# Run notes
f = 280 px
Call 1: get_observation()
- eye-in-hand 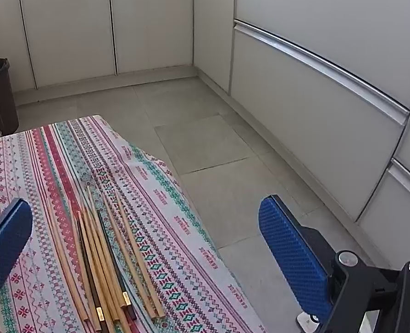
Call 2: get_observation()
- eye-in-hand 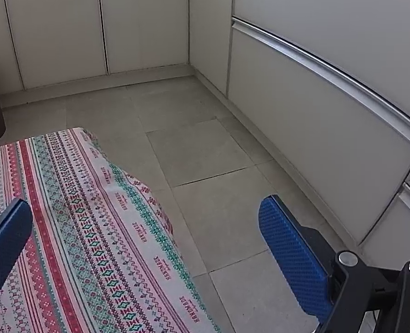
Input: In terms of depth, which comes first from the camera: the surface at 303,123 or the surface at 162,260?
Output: surface at 162,260
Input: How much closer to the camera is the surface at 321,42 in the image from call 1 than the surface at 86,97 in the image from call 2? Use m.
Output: 0.570
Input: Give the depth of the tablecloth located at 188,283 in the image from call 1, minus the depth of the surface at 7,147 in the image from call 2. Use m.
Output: -0.146
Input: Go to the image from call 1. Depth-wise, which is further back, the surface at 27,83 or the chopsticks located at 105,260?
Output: surface at 27,83
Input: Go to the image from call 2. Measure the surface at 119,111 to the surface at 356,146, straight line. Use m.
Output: 0.919
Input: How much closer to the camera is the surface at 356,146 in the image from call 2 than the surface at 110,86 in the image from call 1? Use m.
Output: 0.737
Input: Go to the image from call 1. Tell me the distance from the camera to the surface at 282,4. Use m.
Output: 0.702
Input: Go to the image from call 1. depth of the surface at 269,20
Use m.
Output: 0.787
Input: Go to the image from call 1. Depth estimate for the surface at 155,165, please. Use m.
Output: 0.543
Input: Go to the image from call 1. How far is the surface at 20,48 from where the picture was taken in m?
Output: 0.981
